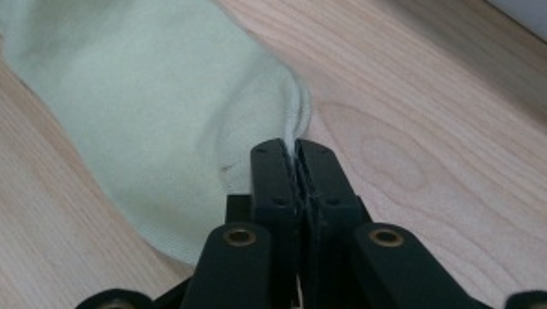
Q: How far away from the viewer does pixel (417, 125) sit? Answer in inches.
A: 5.6 inches
Q: Pixel (411, 247) vs pixel (139, 21): is the first one farther from the camera?
A: no
Q: Pixel (453, 160): less than 7 inches from camera?
A: yes
Q: i need the depth for pixel (131, 137)
Answer in inches.
A: 5.5 inches
Q: Give me the depth of pixel (240, 105). Answer in inches.
A: 5.3 inches
Q: How far from the camera would you say pixel (350, 68) is? Answer in inches.
A: 5.9 inches
